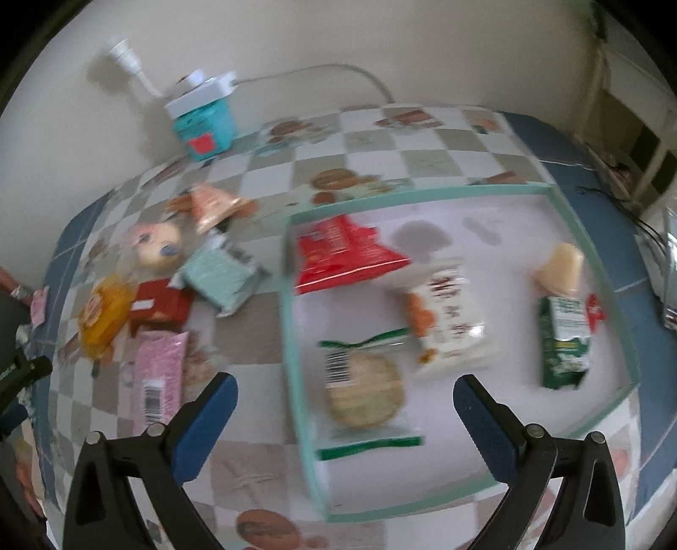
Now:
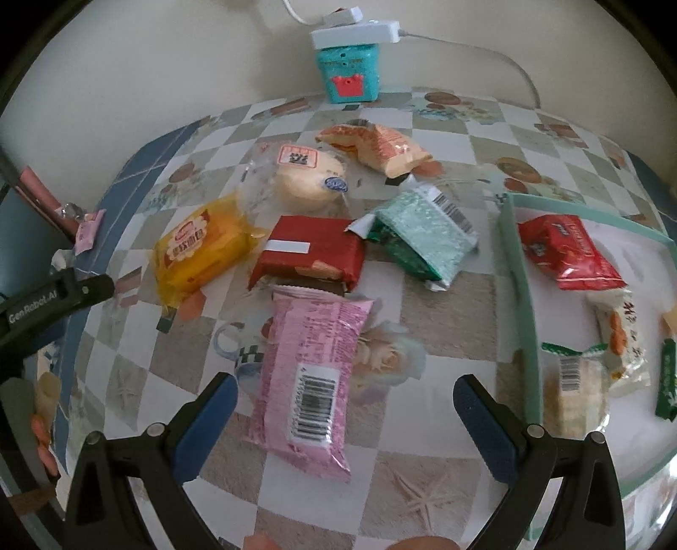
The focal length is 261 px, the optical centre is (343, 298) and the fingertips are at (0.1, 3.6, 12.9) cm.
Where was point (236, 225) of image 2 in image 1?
[118, 294]
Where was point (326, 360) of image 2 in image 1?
[155, 375]
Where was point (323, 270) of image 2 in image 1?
[159, 317]
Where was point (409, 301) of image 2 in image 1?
[220, 326]
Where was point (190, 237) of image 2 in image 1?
[94, 309]
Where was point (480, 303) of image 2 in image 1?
[268, 318]
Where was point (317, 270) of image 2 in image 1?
[157, 318]
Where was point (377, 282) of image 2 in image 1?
[199, 317]
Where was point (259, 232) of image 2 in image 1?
[133, 296]
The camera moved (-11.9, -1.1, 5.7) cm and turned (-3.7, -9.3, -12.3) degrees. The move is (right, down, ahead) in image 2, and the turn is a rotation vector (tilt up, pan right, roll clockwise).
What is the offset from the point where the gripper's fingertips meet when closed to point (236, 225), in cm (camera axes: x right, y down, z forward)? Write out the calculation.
Same point in image 1: (118, 294)
Lens distortion: too large to triangulate
Depth by eye ≈ 17.7 cm
Right of the camera ≈ -8.0 cm
Down from the camera ≈ -5.4 cm
Offset = (right, down, depth) - fingertips = (-8.0, -5.4, 17.7) - (0.1, 3.6, 12.9) = (-8.1, -9.0, 4.8) cm
Is that point where the fingertips would close? no
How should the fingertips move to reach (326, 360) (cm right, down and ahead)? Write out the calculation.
Same point in image 1: (155, 375)
Lens distortion: too large to triangulate
Depth by eye ≈ 12.5 cm
Right of the camera = (x - centre x) · depth / focal length = (326 - 343) · 12.5 / 261 = -0.8 cm
Down from the camera = (y - centre y) · depth / focal length = (360 - 298) · 12.5 / 261 = 3.0 cm
Offset = (right, down, depth) - fingertips = (-0.8, 3.0, 12.5) - (0.1, 3.6, 12.9) = (-0.9, -0.6, -0.4) cm
Is that point where the fingertips would close? yes
